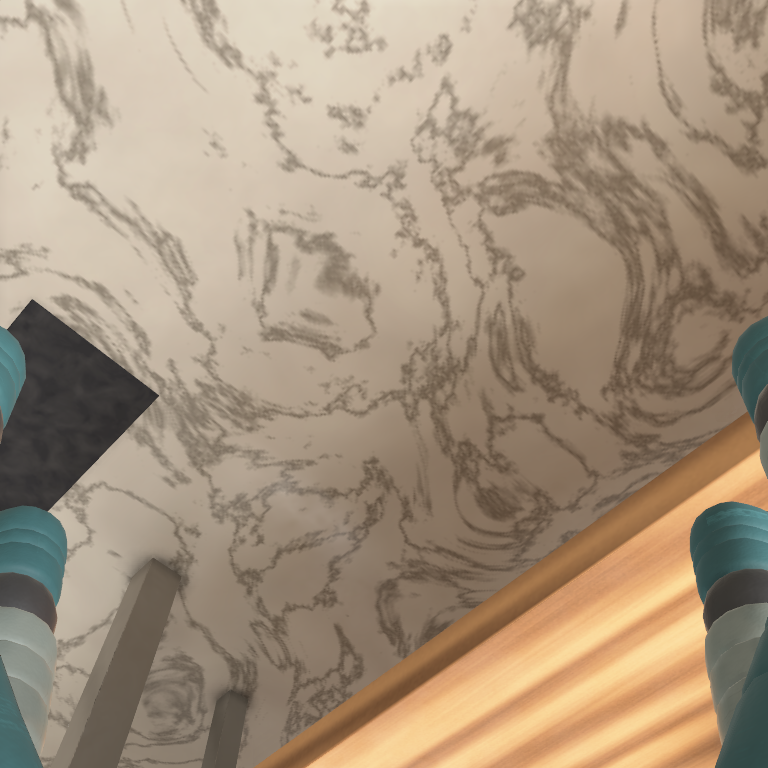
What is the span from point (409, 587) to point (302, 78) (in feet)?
3.12

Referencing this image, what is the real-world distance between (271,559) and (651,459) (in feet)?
2.42

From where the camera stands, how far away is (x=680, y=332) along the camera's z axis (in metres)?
1.19

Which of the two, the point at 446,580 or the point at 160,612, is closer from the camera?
the point at 160,612

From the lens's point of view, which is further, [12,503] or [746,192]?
[12,503]

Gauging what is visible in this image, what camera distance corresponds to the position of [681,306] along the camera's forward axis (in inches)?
46.17

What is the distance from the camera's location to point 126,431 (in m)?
1.27

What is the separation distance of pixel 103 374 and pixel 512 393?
69.3 centimetres

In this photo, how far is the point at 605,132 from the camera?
104.7 cm

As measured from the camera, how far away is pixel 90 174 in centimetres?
106.5

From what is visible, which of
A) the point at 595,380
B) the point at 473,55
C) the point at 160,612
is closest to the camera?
the point at 473,55

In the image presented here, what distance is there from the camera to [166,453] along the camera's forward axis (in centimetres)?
128.8

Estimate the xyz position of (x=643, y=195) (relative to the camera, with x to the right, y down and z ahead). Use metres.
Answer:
(0.392, -0.285, 1.090)

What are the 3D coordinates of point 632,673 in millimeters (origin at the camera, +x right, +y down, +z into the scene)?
(174, 202, 505)

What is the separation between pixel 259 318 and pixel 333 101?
35.5 centimetres

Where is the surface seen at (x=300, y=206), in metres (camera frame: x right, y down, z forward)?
(-0.126, -0.268, 1.090)

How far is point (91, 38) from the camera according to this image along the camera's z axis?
38.67 inches

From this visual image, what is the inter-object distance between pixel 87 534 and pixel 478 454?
2.467 ft

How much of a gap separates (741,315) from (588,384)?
10.48 inches

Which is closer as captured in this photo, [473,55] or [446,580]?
[473,55]

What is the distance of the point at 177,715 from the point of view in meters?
1.60

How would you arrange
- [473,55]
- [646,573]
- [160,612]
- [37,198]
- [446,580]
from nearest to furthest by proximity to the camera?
[646,573]
[473,55]
[37,198]
[160,612]
[446,580]

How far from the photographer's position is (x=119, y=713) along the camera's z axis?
1120 millimetres
